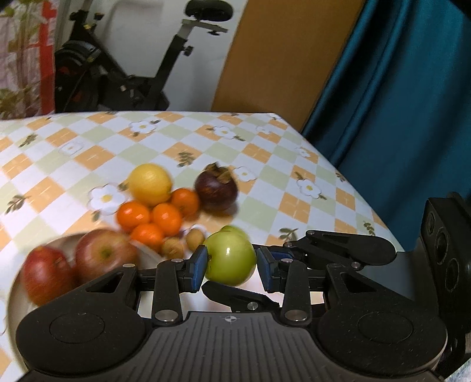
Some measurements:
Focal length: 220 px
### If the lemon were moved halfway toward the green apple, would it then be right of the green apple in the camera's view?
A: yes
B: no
B

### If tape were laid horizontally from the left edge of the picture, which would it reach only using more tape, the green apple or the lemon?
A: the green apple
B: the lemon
A

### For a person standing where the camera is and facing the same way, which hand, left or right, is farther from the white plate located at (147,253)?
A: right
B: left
A

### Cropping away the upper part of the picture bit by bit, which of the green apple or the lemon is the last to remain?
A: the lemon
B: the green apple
B

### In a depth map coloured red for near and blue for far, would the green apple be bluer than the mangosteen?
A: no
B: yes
A

